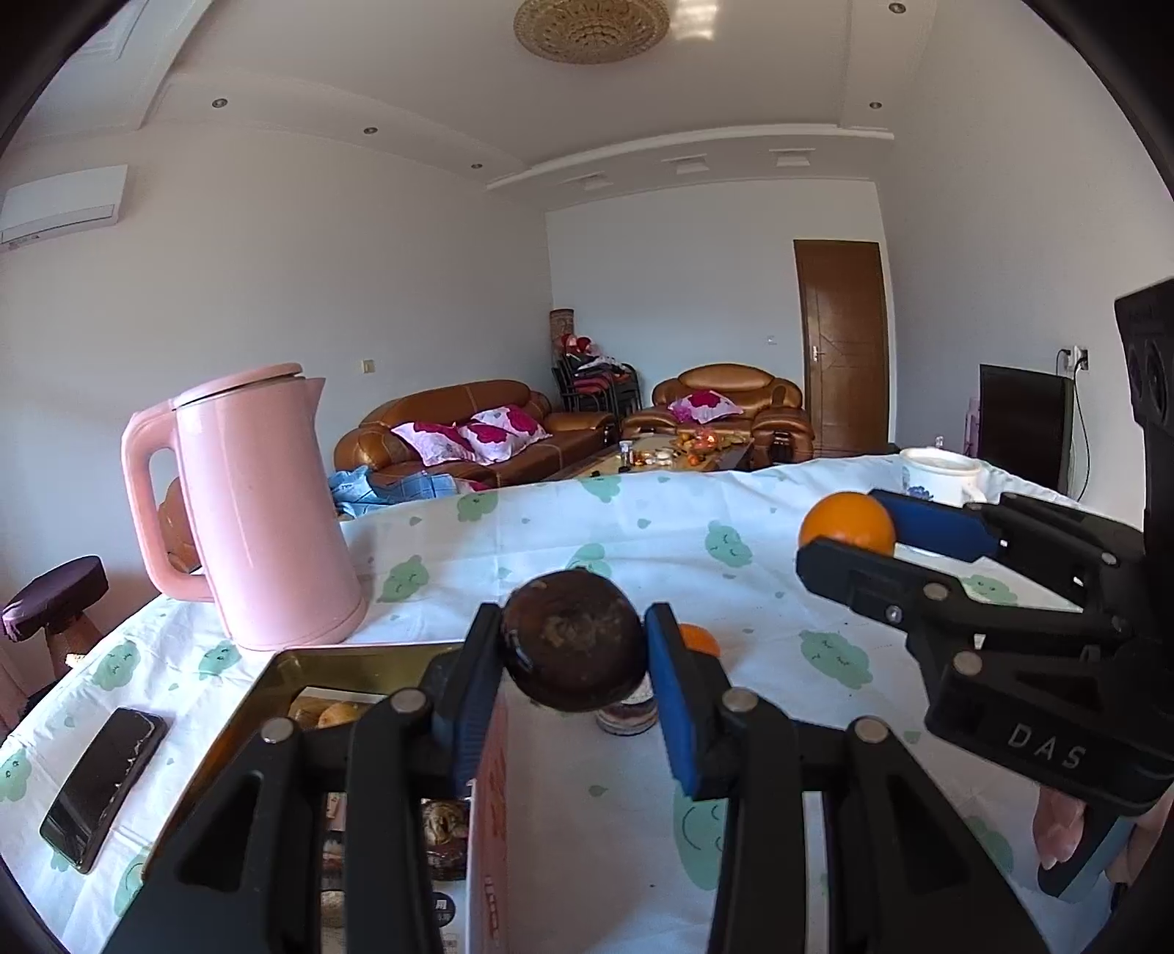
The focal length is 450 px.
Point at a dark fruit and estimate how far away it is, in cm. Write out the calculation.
Location: (572, 634)
Endpoints: (505, 658), (640, 624)
Size in the image = sqrt((640 - 505)**2 + (658 - 624)**2) = 139 px
True size ~ 3.5 cm
Depth = focal length * true size / size in the image = 450 * 3.5 / 139 = 11.3 cm
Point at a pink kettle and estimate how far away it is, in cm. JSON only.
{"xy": [279, 577], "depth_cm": 29.0}
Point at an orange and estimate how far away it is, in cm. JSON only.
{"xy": [853, 518], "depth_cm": 12.5}
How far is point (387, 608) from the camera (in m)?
0.373
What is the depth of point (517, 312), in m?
4.065
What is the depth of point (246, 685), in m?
0.259
